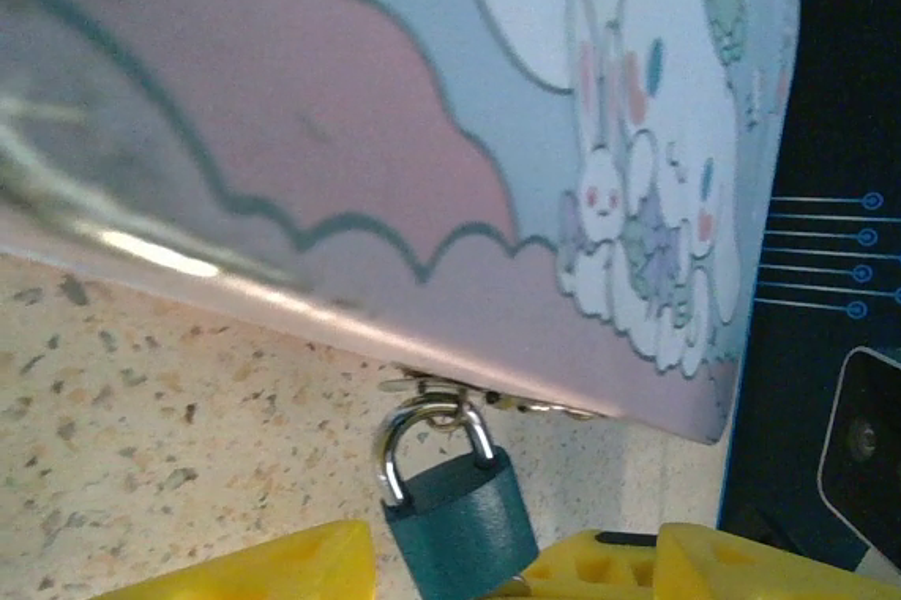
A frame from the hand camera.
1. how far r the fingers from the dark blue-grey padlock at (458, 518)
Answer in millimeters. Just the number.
16
